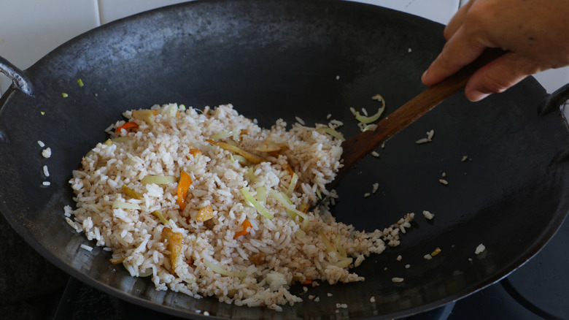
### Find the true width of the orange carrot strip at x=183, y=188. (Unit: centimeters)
1.0 centimeters.

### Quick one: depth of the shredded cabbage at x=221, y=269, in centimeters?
64.5 centimeters.

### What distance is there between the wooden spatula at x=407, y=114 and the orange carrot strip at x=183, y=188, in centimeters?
21.4 centimeters.

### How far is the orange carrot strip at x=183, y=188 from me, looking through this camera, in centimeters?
68.1 centimeters.

